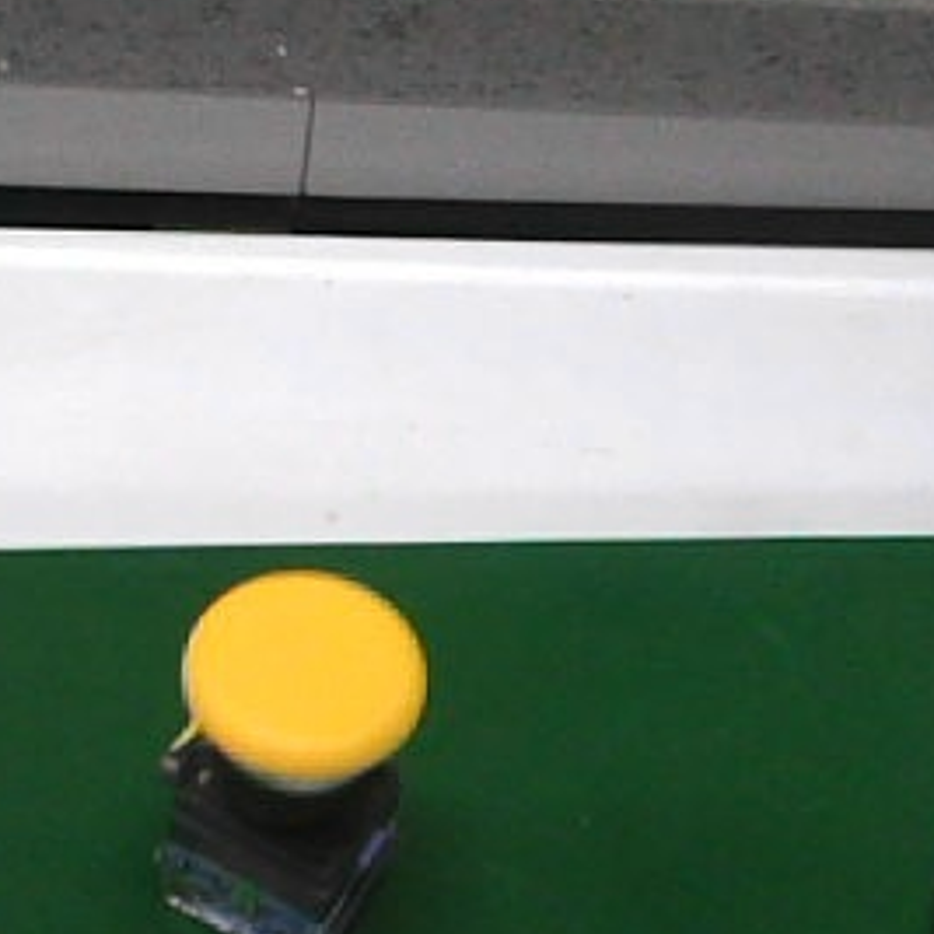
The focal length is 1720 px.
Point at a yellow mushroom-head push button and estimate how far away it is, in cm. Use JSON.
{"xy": [299, 669], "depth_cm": 27.4}
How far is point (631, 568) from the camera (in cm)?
38.6
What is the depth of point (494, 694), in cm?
36.1
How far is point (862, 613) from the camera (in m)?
0.39
